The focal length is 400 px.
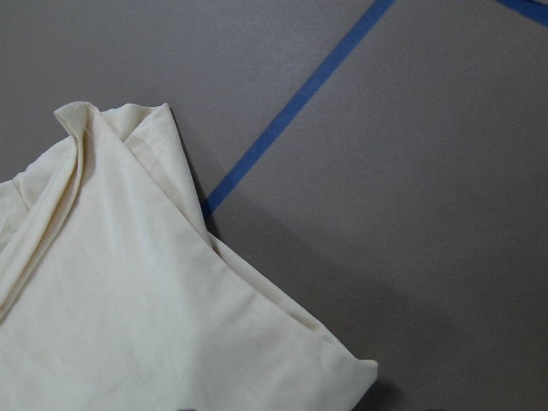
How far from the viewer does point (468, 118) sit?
0.674 feet

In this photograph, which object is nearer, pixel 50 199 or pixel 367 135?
pixel 367 135

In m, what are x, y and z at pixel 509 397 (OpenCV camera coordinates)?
(0.106, 0.087, 0.178)

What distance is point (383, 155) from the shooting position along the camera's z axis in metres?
0.218

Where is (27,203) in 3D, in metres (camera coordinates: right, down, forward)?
(-0.194, -0.001, 0.310)

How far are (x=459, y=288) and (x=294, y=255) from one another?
0.087 m

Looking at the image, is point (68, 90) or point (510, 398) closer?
point (510, 398)

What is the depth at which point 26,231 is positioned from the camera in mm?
299

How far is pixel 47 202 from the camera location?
0.295 m

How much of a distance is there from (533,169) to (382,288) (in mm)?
93

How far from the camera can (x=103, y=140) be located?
27.9cm

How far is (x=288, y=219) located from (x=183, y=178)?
0.238 feet

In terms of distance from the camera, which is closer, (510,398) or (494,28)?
(510,398)

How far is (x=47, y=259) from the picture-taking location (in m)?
0.293

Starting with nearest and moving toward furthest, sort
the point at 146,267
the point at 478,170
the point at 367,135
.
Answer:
the point at 478,170, the point at 367,135, the point at 146,267

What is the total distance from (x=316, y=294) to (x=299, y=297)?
1.0cm

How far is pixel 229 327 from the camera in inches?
8.61

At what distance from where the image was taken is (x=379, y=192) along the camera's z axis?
215mm

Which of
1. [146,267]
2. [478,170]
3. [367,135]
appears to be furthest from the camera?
[146,267]

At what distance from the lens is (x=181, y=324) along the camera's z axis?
22.7 centimetres

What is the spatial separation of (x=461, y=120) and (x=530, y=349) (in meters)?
0.115

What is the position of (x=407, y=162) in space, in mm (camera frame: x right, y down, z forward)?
(71, -23, 213)

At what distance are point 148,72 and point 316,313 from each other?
209 mm
